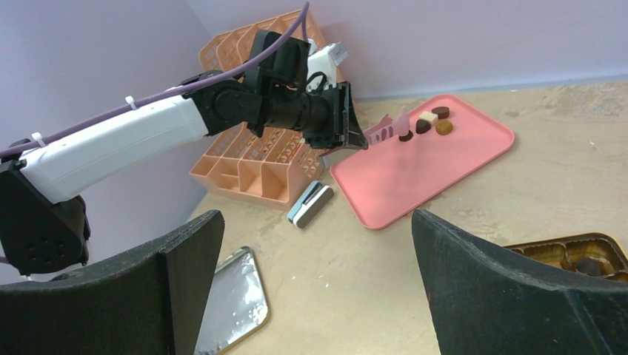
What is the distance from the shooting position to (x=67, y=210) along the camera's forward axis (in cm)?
35.1

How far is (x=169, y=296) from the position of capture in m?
0.096

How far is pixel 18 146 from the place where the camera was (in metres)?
0.333

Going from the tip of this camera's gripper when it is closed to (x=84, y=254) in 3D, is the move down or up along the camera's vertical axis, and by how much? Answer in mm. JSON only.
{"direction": "down", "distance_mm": 66}

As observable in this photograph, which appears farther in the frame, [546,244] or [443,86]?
[443,86]

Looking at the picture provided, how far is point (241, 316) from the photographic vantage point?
573mm

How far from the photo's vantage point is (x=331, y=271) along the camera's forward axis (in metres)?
0.551

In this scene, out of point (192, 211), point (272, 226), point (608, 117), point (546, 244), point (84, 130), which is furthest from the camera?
point (192, 211)

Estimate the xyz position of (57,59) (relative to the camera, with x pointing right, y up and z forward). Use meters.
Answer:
(-0.537, 0.253, 0.649)

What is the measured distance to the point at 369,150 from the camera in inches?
27.37

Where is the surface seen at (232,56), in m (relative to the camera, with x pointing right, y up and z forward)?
(-0.218, 0.316, 0.799)

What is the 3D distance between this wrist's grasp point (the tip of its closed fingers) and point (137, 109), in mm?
302

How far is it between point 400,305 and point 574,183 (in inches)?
12.08

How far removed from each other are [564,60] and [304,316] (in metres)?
0.639

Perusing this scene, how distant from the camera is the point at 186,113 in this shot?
35.8 cm

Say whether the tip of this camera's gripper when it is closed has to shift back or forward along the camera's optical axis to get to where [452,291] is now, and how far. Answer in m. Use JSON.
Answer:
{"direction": "back", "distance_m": 0.046}

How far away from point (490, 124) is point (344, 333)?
44.5cm

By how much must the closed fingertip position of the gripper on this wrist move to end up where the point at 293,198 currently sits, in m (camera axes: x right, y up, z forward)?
(-0.053, -0.016, 0.515)

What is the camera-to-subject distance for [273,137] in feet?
2.914

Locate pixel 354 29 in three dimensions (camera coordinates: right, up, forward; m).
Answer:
(0.075, 0.338, 0.705)

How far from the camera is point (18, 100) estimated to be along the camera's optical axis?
610 mm

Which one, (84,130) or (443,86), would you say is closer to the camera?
(84,130)

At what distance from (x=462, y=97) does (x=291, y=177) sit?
15.51 inches

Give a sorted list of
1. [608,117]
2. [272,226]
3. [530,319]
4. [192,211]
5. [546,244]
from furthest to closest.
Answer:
[192,211], [272,226], [608,117], [546,244], [530,319]

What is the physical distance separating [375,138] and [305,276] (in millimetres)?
279

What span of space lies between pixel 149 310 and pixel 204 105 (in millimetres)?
315

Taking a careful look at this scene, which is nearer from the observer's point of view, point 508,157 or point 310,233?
point 508,157
